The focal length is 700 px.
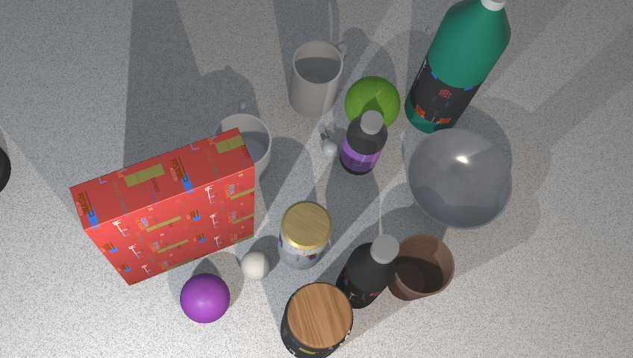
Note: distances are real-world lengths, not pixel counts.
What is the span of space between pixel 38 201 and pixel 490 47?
0.653 metres

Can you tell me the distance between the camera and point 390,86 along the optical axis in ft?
3.366

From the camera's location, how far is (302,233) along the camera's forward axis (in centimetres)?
88.4

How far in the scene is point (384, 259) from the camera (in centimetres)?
76.9

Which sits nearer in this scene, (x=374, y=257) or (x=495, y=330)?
(x=374, y=257)

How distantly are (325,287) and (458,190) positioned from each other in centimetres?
31.1

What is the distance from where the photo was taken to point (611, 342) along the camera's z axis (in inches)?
39.22

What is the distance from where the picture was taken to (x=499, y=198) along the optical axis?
3.343ft

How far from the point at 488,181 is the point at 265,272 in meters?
0.363

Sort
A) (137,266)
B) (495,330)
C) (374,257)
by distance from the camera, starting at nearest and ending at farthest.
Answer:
(374,257)
(137,266)
(495,330)

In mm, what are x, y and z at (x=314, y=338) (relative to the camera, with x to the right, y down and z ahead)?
(-2, 189, 825)

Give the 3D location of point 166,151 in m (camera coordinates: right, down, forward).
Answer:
(-0.223, -0.042, 1.035)

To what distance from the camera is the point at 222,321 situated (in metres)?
0.958

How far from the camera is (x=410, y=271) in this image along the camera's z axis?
3.286 feet

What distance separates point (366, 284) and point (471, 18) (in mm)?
345

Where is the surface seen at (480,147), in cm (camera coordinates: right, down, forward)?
(24.5, -4.7, 104.3)

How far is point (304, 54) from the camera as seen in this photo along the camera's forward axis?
1020 millimetres

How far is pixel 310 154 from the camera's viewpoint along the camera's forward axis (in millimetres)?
1054

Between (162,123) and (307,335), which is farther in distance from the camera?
(162,123)

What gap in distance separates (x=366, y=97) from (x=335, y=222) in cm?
18.8

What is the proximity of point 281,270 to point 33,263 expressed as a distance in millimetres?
343

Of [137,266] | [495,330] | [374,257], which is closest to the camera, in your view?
[374,257]

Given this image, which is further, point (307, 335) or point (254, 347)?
point (254, 347)
